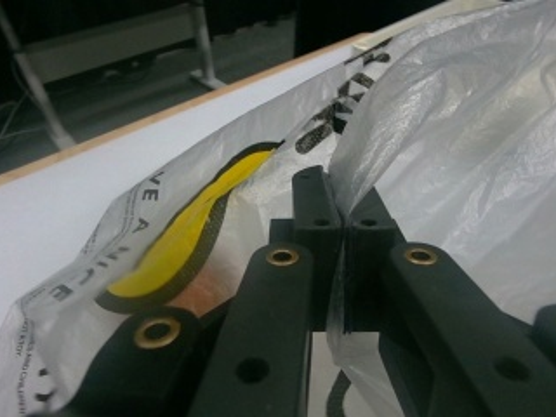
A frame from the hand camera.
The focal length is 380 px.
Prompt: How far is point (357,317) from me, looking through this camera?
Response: 0.085 m

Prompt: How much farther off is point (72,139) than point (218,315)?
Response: 1.544 m

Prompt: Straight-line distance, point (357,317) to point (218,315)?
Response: 0.033 m

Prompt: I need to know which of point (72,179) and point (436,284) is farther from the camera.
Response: Point (72,179)

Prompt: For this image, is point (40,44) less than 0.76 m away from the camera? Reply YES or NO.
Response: NO

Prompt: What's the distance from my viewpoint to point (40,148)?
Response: 1.616 m

